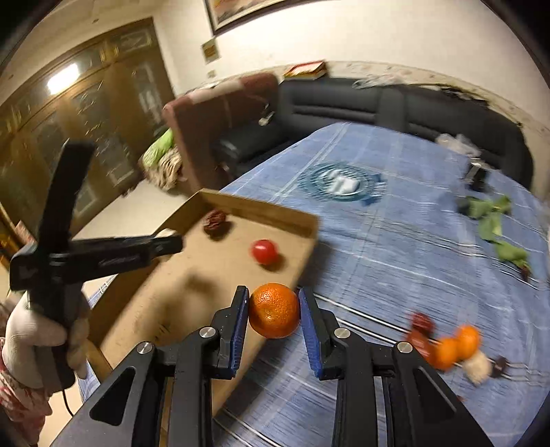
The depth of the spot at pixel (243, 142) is 1290 millimetres.
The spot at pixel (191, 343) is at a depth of 69 millimetres.
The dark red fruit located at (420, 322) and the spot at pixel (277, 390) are 151 millimetres apart.
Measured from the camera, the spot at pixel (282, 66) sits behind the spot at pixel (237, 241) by 1093 millimetres.
